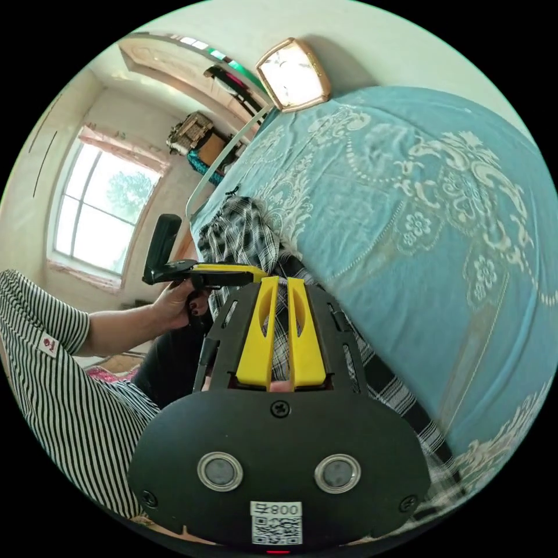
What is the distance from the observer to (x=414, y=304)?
136mm

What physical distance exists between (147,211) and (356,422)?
10.644 ft

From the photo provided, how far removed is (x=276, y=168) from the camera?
0.403m

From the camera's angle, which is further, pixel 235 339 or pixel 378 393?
pixel 378 393

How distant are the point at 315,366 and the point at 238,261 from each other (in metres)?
0.312

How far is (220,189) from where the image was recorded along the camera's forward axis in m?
0.658

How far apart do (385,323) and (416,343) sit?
1.59 inches

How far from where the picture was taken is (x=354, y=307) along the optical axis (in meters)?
0.177

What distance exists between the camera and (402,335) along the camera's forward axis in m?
0.135

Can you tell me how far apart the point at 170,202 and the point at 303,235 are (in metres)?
2.973

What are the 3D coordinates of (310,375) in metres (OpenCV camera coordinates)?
(0.014, 0.037, 0.060)

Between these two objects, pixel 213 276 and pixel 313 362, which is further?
pixel 213 276

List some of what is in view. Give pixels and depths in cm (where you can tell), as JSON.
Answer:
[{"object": "pants", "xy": [244, 233], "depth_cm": 36.5}, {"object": "window", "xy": [104, 208]}, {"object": "bed", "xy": [407, 203], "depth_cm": 16.2}]

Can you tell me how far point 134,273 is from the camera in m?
2.433

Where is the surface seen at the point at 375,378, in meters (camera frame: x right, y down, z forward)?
(0.103, 0.099, 0.136)

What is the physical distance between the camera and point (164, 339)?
0.326 meters

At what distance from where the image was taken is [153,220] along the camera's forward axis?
2.206 m
